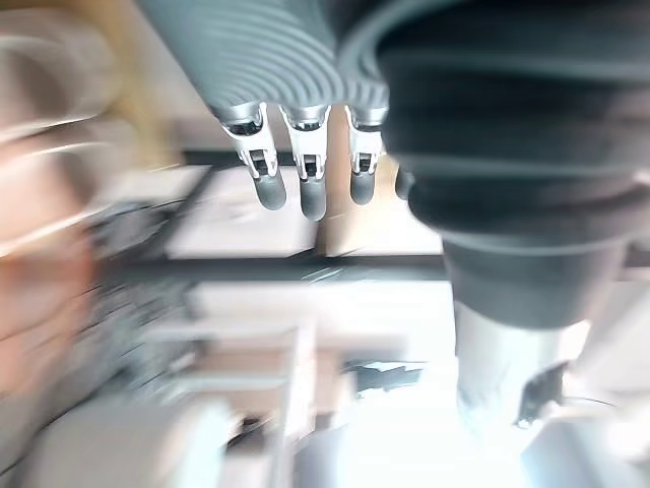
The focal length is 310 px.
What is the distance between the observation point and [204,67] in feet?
0.214

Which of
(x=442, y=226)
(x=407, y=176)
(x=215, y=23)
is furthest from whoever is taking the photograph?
(x=407, y=176)

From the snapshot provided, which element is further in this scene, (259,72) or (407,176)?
(407,176)

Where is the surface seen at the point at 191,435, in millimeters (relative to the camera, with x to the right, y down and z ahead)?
(-377, 484, 814)

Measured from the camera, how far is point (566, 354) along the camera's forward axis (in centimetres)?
13.4

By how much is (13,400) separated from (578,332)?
1069mm

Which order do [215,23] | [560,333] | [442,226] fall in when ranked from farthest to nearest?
[560,333] > [442,226] > [215,23]

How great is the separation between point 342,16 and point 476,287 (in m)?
0.100

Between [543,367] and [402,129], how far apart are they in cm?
13.5

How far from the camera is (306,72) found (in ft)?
0.200

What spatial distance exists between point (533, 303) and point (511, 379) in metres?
0.068

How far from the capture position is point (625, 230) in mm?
68

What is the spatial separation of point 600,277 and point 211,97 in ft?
0.405

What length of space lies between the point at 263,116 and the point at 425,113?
0.161ft

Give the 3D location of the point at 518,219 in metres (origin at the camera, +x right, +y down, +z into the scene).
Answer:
(0.038, -0.007, 0.064)

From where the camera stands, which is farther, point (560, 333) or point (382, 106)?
point (560, 333)

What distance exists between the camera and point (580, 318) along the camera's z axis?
11.4 cm

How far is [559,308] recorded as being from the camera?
0.354 ft

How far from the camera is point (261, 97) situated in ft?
0.231

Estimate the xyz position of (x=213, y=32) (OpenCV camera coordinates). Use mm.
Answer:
(-21, -39, 55)

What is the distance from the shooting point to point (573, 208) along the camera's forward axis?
65mm

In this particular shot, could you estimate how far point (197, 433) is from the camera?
2.718ft
